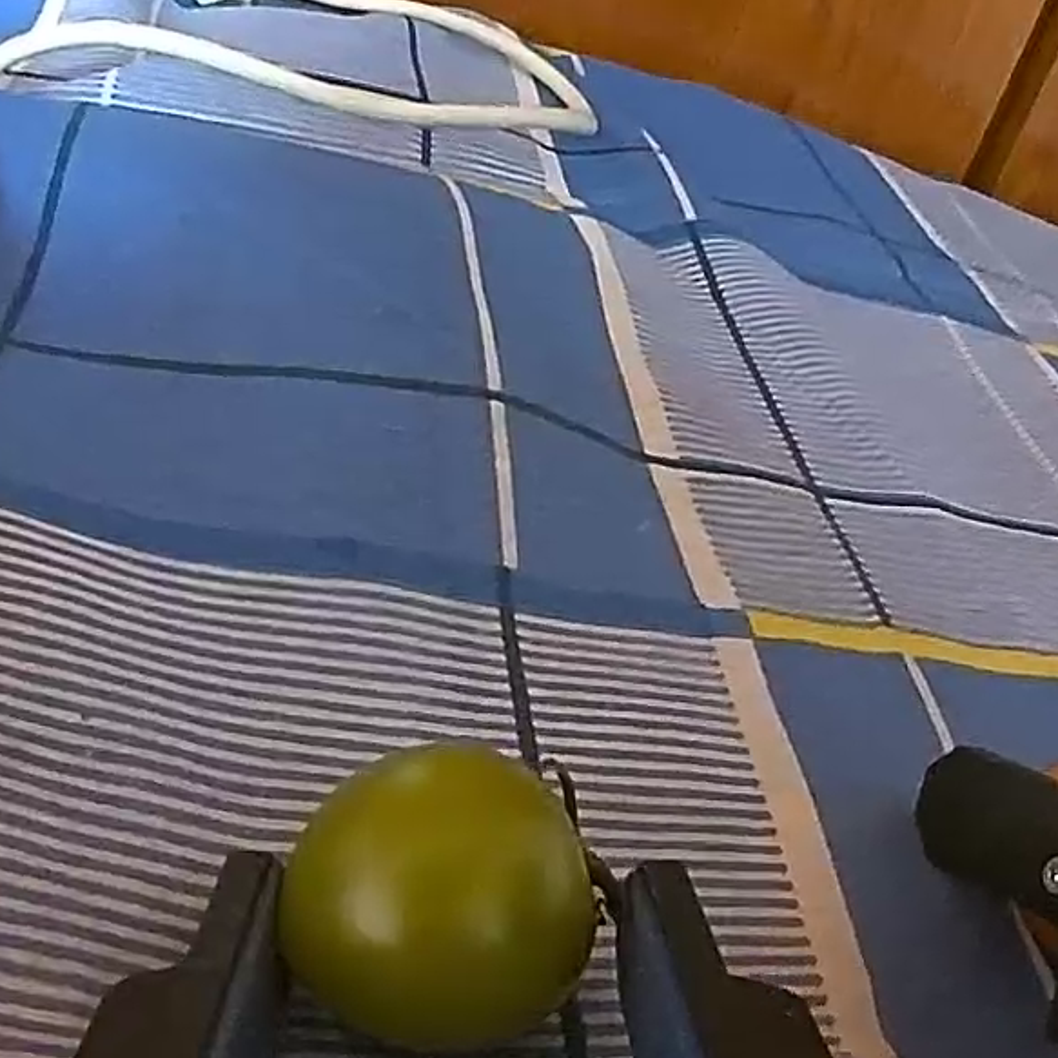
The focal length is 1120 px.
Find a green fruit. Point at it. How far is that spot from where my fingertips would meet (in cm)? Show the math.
Where the fingertips would meet: at (449, 881), depth ≈ 13.1 cm
Green fruit: at (438, 895), depth ≈ 10.3 cm
Ahead = object depth - fingertip depth = 10.3 - 13.1 = -2.8 cm
Right of the fingertips ≈ -0.1 cm
Down from the fingertips ≈ -0.6 cm
Straight-line distance = sqrt(ahead^2 + right^2 + down^2) = sqrt((-2.8)^2 + (-0.1)^2 + (-0.6)^2) = 2.9 cm
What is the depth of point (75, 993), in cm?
11.1
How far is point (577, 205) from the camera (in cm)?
30.9
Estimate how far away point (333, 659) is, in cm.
16.0
